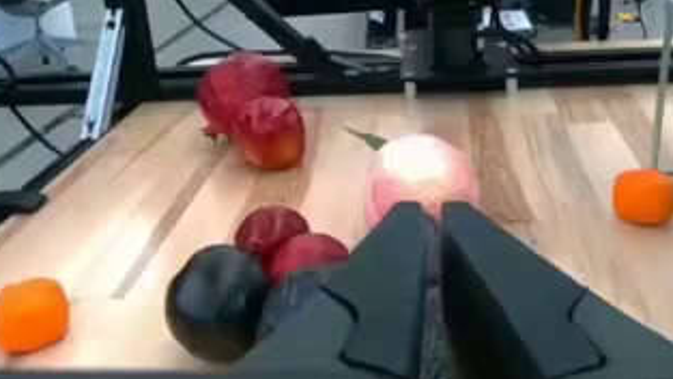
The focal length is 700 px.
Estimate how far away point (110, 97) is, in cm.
71.8
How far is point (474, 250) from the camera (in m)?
0.09
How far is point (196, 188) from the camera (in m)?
0.57
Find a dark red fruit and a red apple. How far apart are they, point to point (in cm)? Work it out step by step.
Dark red fruit: pixel (244, 78), depth ≈ 62.6 cm
Red apple: pixel (310, 250), depth ≈ 38.0 cm
Difference in the image plane ≈ 13.2 cm
Depth difference = 62.6 − 38.0 = 24.6 cm
Total distance = √(difference in the image plane² + depth difference²) = √(13.2² + 24.6²) = 27.9 cm
